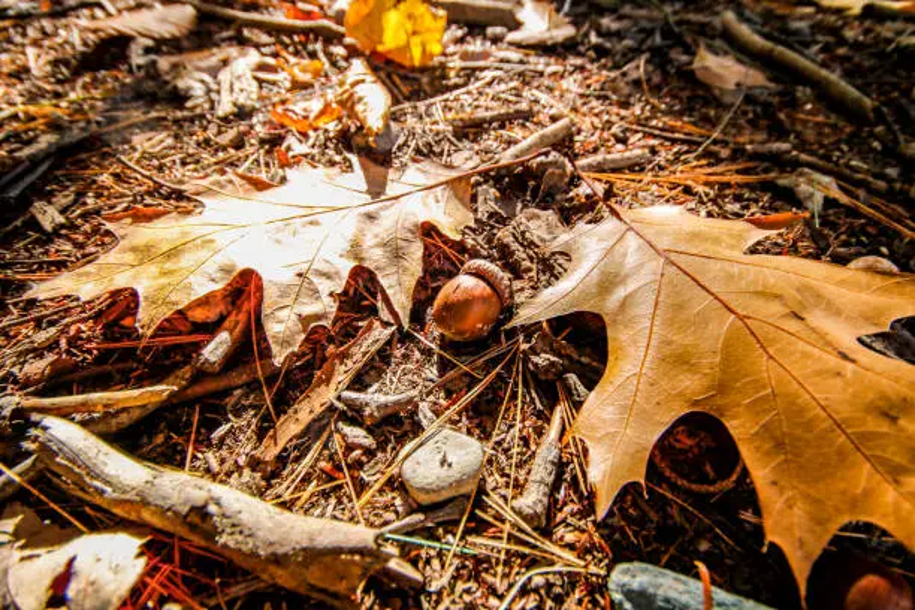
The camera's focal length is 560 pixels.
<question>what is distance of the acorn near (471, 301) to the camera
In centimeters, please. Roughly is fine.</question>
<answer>14cm</answer>
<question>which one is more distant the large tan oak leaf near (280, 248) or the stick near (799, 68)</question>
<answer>the stick</answer>
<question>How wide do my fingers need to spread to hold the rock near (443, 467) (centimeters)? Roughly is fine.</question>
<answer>2cm</answer>
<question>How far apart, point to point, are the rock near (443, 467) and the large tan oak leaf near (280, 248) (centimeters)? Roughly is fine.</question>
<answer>7cm</answer>
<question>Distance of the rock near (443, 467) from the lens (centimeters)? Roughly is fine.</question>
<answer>13cm</answer>
